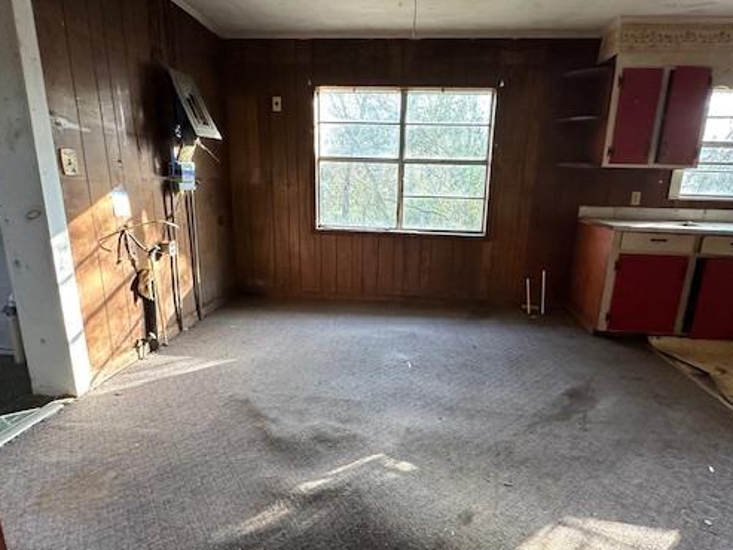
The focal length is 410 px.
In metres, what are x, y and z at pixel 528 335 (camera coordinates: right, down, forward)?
(1.32, 0.48, 3.24)

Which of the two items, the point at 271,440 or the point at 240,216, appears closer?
the point at 271,440

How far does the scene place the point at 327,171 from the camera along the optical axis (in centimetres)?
387

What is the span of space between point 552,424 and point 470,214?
85.0 inches

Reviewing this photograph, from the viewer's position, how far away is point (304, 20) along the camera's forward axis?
10.6 ft

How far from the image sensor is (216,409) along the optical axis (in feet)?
7.42

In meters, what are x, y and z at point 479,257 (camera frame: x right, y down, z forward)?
(1.09, -0.17, 3.83)

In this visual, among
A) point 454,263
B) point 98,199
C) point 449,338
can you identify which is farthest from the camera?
point 454,263

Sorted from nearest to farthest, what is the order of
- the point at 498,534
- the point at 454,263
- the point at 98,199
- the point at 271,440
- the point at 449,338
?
the point at 498,534, the point at 271,440, the point at 98,199, the point at 449,338, the point at 454,263

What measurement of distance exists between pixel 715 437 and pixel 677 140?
2.20 meters

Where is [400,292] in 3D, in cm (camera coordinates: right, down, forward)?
(35, 16, 401)

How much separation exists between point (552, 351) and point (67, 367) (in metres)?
3.04

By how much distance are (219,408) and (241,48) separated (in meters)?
3.12

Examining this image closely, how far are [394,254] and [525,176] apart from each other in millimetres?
1397

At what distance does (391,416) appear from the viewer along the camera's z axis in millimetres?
2196

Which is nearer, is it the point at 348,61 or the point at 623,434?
the point at 623,434

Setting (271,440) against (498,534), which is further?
(271,440)

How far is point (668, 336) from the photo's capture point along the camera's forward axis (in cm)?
305

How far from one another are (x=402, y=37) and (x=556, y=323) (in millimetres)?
2823

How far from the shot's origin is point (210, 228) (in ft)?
12.0

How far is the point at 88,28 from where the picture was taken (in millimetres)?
2239

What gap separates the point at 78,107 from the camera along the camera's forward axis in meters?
2.20

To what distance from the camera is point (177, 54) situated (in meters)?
3.04
